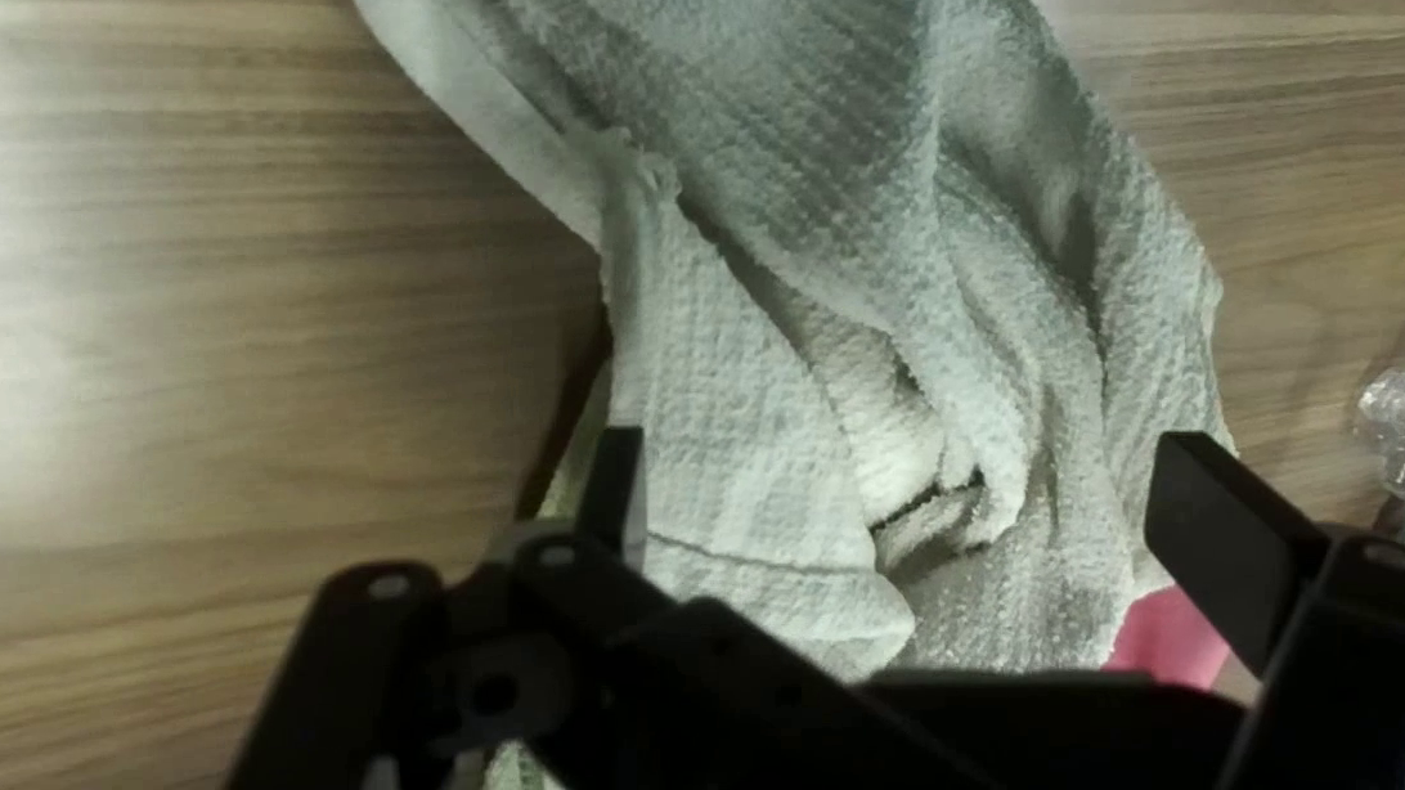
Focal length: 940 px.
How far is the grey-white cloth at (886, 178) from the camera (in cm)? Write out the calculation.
Physical size ≈ 11.3 cm
Edge pixels: (610, 316), (1079, 82)
Size in pixels = √((1079 - 610)² + (316 - 82)²) = 524 px
Depth = focal length × physical size / size in pixels = 940 × 11.3 / 524 = 20.3 cm
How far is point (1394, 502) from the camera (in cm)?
47.7
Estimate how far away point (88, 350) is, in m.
0.19
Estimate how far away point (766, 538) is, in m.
0.20
